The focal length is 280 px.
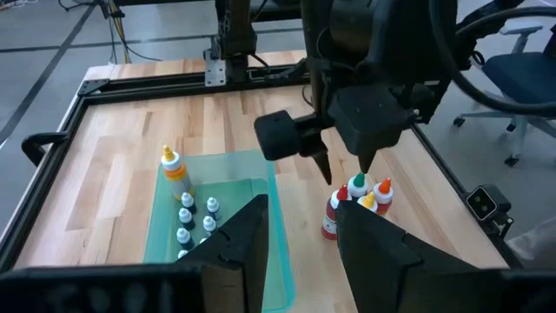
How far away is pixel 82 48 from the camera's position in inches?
104.21

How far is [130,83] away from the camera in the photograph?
2.331 ft

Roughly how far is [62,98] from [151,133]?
209.8 centimetres

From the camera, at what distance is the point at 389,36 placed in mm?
172

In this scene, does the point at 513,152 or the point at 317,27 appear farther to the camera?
the point at 513,152

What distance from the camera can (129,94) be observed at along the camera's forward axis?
672 millimetres

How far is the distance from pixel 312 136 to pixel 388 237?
22.0 centimetres

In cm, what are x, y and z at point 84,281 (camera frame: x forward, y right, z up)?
(3.4, -2.4, -1.5)

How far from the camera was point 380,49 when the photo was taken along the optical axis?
17.6 cm

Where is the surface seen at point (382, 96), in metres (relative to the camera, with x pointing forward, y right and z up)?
(0.242, 0.088, 0.054)

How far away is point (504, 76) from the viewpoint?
162.3cm

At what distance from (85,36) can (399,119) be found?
349.3 cm

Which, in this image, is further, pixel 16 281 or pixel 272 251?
pixel 272 251

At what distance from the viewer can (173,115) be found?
0.642m

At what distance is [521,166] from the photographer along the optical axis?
1.696 m

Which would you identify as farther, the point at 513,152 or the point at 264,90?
the point at 513,152

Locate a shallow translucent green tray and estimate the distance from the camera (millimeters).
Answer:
(224, 169), 535 millimeters

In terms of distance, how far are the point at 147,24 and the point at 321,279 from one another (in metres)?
3.411
